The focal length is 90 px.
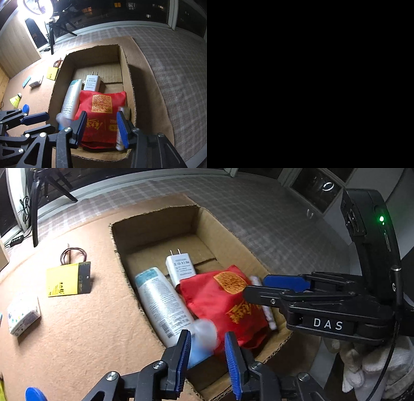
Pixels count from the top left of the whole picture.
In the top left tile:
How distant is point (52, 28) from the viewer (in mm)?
339

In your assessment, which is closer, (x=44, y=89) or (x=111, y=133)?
(x=111, y=133)

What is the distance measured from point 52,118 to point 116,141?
14.6 centimetres

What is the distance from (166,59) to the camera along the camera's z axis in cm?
25.1

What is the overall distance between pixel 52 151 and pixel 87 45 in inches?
16.68

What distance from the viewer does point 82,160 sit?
139 millimetres

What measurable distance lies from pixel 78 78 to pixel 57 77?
70mm

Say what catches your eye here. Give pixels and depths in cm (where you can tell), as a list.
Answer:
- tripod (51, 37): 36.4 cm
- yellow shuttlecock (16, 101)
- open cardboard box (92, 51): 24.1 cm
- red pouch (101, 105): 14.9 cm
- patterned lighter (118, 139): 12.8 cm

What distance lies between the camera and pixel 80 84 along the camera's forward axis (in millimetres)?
223

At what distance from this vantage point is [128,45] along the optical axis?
312 millimetres

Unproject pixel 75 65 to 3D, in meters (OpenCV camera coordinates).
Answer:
(-0.096, -0.066, 0.282)

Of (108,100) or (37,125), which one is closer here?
(108,100)

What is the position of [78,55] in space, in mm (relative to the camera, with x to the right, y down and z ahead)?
(-77, -90, 253)

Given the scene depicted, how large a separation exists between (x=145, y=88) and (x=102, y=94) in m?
0.12

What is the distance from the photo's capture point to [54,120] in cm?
16.3

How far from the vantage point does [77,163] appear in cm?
13.4

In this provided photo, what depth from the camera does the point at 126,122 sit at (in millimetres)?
87

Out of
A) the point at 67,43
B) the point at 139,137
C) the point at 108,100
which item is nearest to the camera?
the point at 139,137
